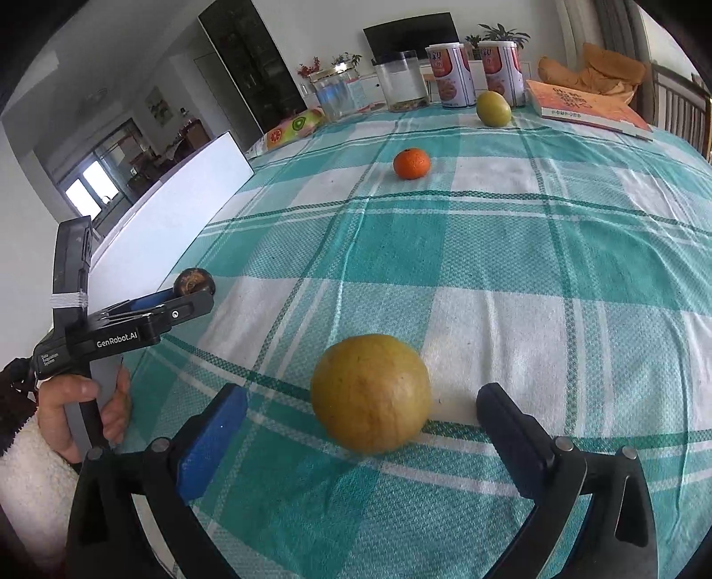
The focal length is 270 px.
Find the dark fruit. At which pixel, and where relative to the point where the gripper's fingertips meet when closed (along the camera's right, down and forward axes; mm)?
[194,282], offset (-157, -59, 95)

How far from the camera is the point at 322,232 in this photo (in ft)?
0.75

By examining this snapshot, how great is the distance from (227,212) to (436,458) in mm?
405

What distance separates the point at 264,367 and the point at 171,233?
0.30 metres

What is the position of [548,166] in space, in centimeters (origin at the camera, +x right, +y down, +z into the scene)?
(17.8, -13.3, 19.0)

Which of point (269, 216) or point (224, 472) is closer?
point (224, 472)

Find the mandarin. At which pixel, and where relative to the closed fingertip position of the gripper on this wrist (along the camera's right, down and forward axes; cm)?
(411, 164), offset (4.6, -16.7, 9.5)

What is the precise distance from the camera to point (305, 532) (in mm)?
95

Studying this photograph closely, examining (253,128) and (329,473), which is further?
(253,128)

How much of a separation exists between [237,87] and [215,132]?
3.798 feet

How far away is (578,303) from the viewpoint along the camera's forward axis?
117 millimetres

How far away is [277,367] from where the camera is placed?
159 millimetres

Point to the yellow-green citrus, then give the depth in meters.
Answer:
(370, 392), 0.089 meters

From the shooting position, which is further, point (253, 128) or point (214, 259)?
point (253, 128)

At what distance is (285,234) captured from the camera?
0.813ft

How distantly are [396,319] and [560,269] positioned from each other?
0.348ft

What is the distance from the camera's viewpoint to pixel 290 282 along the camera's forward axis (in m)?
0.20

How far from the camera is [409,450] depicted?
10.8cm

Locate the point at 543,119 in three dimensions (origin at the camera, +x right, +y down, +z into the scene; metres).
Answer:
(0.260, -0.265, 0.254)

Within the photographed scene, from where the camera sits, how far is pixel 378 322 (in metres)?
0.15
